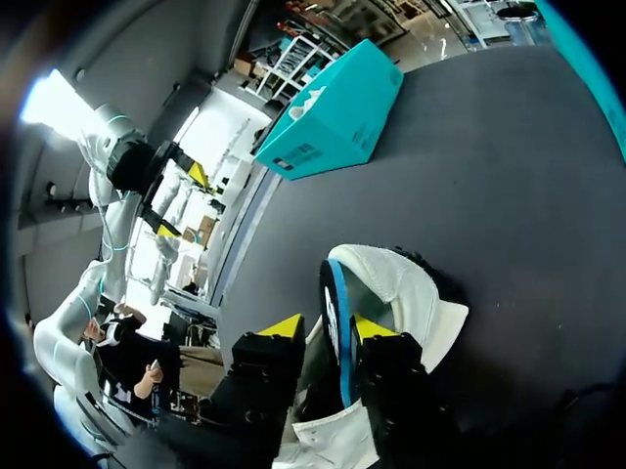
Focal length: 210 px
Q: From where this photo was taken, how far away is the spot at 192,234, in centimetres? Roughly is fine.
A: 354 centimetres.
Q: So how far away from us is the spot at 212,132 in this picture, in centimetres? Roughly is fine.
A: 354 centimetres.
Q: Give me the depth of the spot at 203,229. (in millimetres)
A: 3729 millimetres.
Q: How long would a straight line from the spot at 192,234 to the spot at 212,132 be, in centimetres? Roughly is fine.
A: 228 centimetres.
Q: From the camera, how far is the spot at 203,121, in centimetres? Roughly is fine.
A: 339 centimetres.
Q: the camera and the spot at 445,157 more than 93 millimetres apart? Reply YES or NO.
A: YES.
